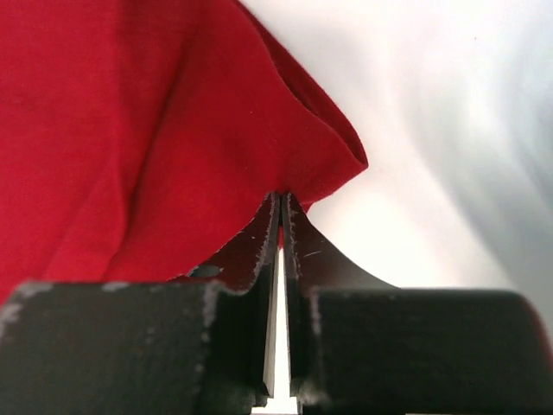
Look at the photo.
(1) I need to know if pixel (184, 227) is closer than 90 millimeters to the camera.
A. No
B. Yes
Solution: A
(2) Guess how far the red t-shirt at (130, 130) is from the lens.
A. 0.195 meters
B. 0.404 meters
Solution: A
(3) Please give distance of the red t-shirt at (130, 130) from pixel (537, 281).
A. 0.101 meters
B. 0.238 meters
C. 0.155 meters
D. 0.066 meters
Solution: B
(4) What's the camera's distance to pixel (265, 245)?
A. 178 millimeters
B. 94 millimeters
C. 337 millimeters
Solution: B
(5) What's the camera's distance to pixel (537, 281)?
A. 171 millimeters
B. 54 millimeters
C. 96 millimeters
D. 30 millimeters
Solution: A
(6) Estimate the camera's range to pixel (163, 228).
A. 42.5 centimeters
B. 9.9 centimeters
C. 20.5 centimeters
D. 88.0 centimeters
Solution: C
